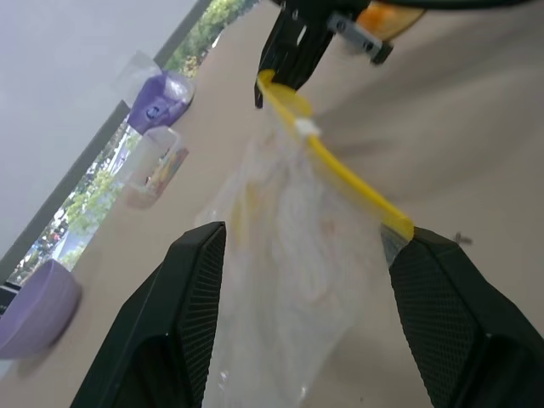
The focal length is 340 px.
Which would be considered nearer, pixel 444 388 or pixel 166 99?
pixel 444 388

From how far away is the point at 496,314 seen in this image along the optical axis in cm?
6.1

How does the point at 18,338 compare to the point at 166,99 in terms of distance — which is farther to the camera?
the point at 166,99

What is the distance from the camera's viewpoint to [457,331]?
64 mm

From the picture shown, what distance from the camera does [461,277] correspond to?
0.067 metres

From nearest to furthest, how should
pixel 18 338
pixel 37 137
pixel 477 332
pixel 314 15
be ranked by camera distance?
pixel 477 332, pixel 314 15, pixel 18 338, pixel 37 137

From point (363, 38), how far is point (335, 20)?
1.9 centimetres

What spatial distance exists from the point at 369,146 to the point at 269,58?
83 mm

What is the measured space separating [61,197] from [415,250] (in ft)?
2.678

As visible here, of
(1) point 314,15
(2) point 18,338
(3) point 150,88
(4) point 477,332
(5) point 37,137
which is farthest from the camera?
(5) point 37,137

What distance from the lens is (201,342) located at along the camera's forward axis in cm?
6.9

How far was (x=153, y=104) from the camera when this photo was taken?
1.679 ft

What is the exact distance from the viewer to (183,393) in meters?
0.064

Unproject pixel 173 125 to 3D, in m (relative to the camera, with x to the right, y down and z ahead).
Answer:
(-0.153, -0.126, 0.524)

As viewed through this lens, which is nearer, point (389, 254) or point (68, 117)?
point (389, 254)

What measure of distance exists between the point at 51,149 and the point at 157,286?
833 mm

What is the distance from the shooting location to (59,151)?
29.52 inches

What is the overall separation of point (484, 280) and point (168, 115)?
51.9cm

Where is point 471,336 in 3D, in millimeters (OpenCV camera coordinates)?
(36, 24, 60)

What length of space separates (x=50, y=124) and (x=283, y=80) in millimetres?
726

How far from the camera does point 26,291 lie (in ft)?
1.406

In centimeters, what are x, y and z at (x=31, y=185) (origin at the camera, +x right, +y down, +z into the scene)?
(-52.2, -4.5, 72.3)

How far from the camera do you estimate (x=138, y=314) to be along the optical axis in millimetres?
63
